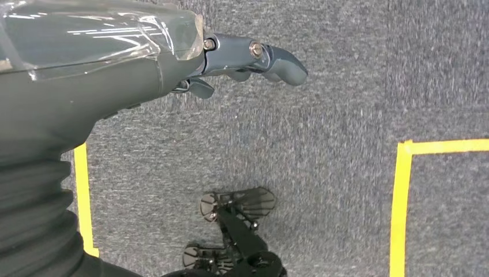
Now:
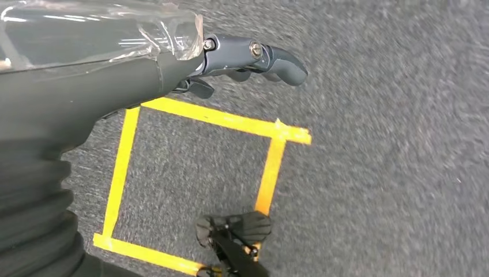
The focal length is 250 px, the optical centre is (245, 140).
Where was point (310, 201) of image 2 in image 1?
[313, 176]
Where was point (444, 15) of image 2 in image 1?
out of view
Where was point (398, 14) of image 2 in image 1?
out of view
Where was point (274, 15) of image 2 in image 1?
out of view
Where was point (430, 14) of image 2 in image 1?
out of view
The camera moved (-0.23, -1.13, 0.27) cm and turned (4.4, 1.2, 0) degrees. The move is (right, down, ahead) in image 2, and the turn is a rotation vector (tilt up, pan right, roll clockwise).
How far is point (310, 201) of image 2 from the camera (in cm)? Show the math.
In image 1: (313, 176)
Lens distortion: small
With the camera's turn undone = (313, 176) rotated by (-4.4, -1.2, 0) degrees = (308, 196)
Disparity in y = 196 - 201 = -5 px, too small to triangulate
Estimated depth: about 51.8 cm
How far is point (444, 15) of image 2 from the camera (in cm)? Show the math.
In image 1: out of view, so can't triangulate
Estimated depth: about 50.8 cm
